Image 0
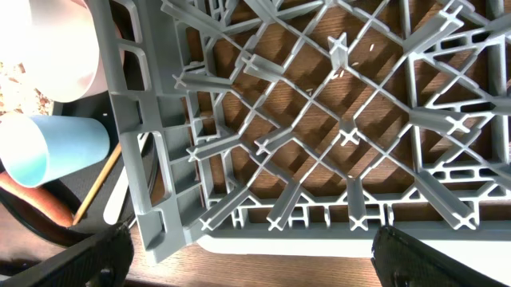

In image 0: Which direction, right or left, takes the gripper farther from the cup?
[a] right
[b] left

[a] right

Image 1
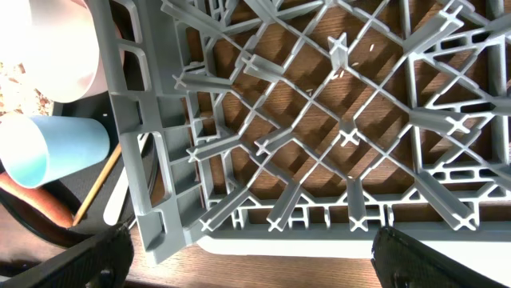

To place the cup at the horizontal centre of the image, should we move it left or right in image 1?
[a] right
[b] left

[a] right

